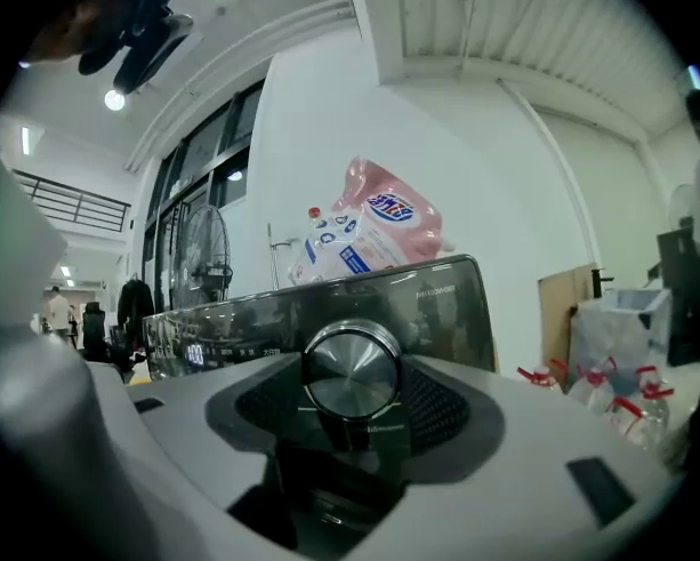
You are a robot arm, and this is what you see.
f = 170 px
Operator: does pixel [271, 322] exceed 20 cm in distance from the camera
Reply YES or NO.
Robot: NO.
Operator: Identify the one closer to the camera: pixel [393, 286] or pixel [288, 142].
Robot: pixel [393, 286]
Operator: Which one's nearer, pixel [368, 317] or the pink detergent bag? Not visible? Then just say 'absent'.
Robot: pixel [368, 317]
Operator: Check if pixel [418, 344] is closer to camera than the dial. Reply YES or NO. Not visible? Then just say 'absent'.
Robot: NO.
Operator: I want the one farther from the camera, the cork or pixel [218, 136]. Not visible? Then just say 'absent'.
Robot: absent
